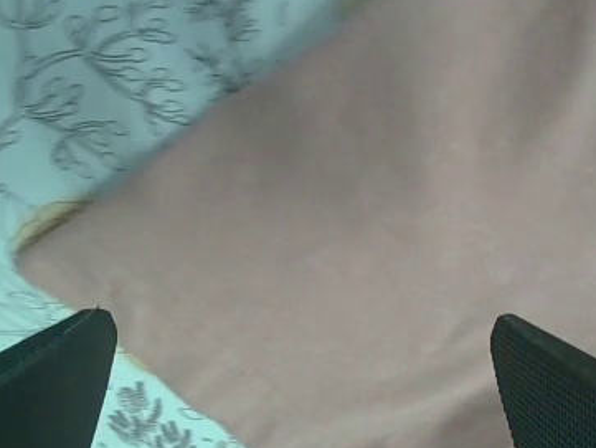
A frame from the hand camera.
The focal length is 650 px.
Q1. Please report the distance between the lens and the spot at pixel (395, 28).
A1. 15.8 cm

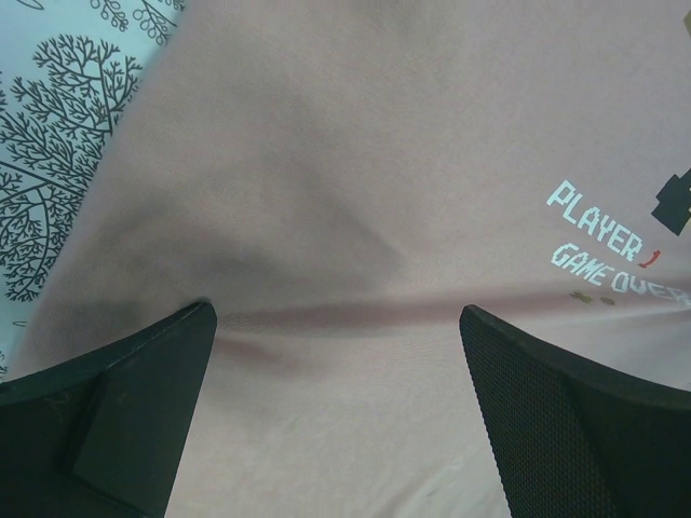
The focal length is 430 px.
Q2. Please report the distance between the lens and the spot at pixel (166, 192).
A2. 12.5 cm

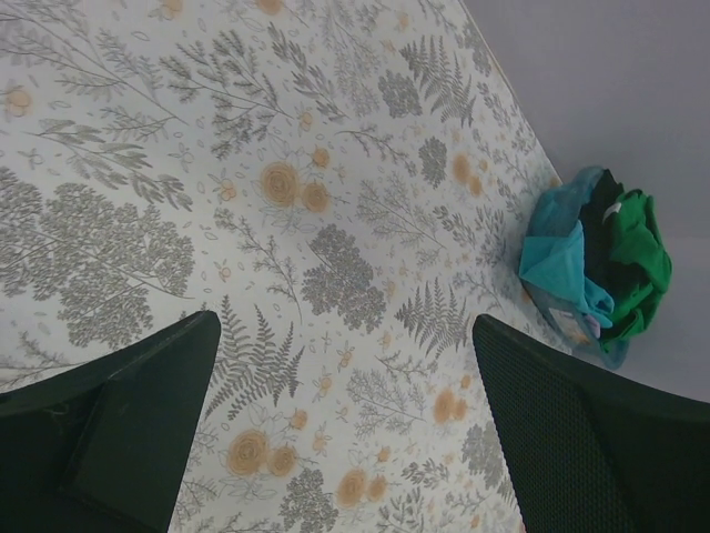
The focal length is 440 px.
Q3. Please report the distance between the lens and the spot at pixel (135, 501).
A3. 9.5 cm

